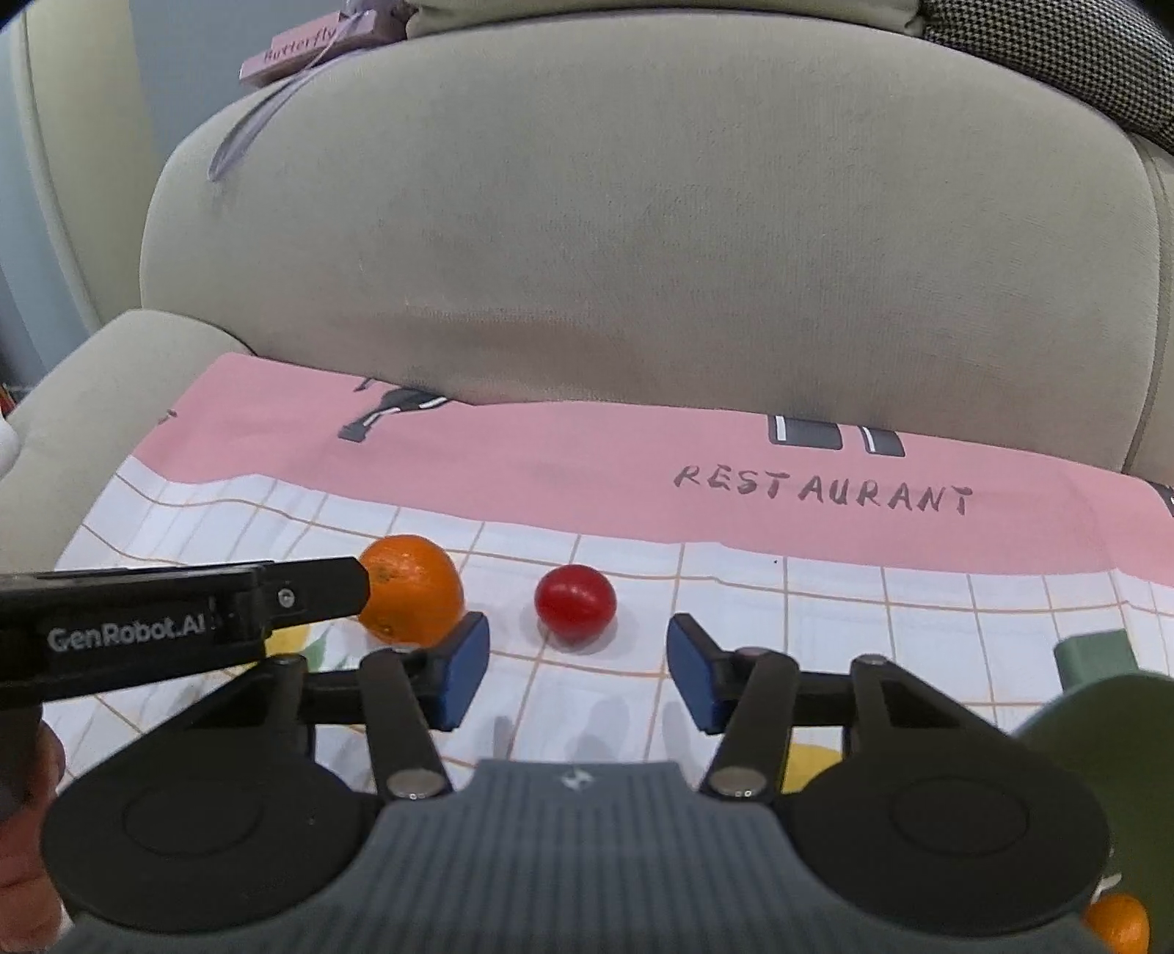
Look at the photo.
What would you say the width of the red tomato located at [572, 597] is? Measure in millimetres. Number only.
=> 31
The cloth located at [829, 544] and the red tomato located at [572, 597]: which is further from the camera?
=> cloth
